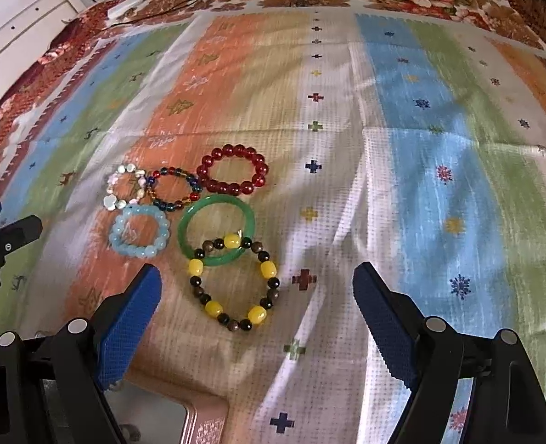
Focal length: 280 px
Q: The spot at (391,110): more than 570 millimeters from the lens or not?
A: no
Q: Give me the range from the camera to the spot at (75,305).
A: 226 millimeters
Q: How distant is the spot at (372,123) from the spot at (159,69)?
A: 388 millimeters
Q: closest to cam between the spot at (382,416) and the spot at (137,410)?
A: the spot at (137,410)
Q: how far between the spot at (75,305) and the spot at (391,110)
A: 415 millimeters
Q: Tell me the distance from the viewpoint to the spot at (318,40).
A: 414 millimeters
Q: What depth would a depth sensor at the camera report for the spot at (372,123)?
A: 296 millimeters
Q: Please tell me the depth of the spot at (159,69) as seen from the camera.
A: 433 millimeters
